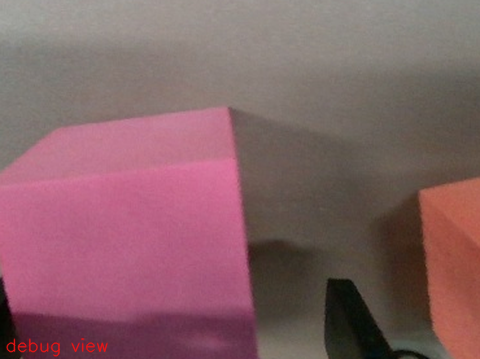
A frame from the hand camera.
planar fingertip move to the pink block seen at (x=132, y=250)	left by 0.7 centimeters, up by 3.5 centimeters
